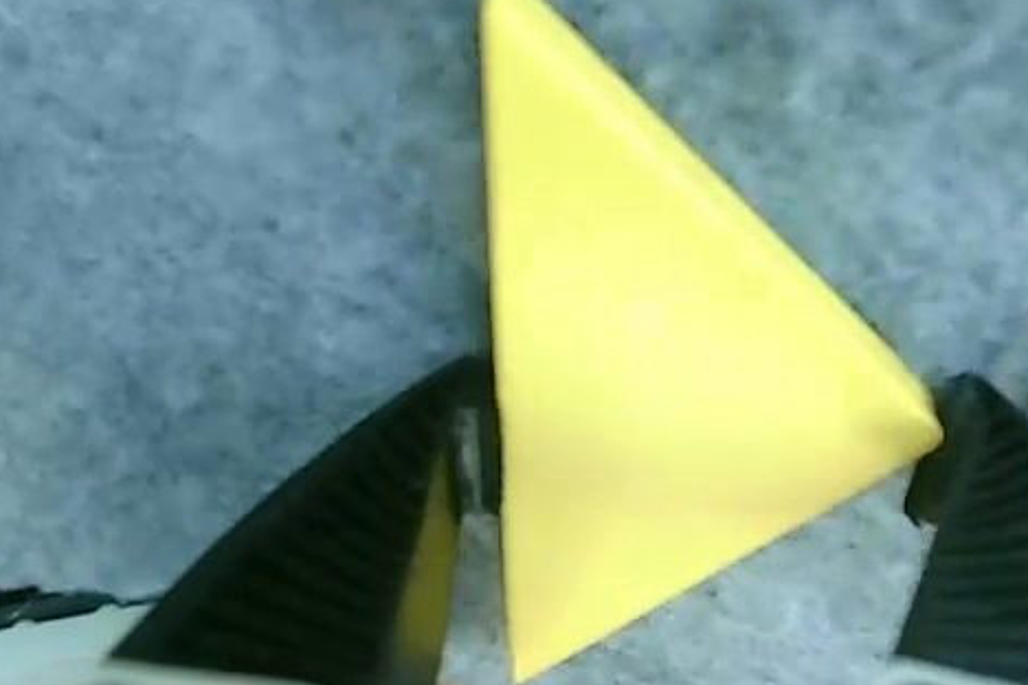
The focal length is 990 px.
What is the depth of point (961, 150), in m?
0.094
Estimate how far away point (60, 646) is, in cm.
13.8
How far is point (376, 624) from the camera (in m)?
0.083
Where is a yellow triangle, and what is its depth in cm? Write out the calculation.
Position in the image: (697, 396)
Edge pixels: (493, 324), (848, 308)
Size in the image = √((848 - 493)² + (324 - 308)²) = 355 px
Real size ≈ 3.6 cm
Depth = focal length · real size / size in the image = 990 · 3.6 / 355 = 10.0 cm
